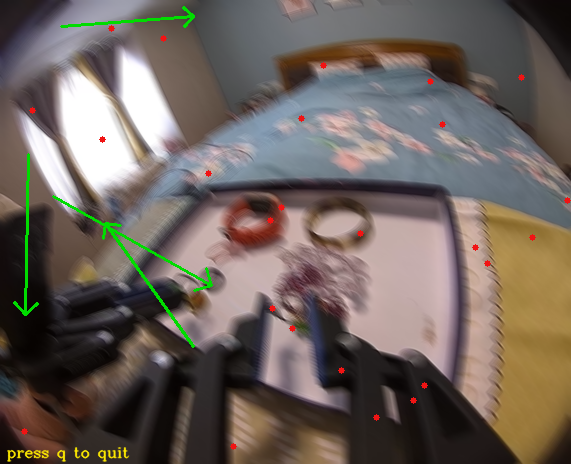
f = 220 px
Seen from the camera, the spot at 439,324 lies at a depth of 11 cm.
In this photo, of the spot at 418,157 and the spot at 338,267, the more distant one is the spot at 418,157.
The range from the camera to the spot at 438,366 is 10 cm.
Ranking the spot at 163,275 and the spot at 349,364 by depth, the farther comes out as the spot at 163,275.
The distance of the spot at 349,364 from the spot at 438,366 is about 8 cm.
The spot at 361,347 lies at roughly 7 cm from the camera.
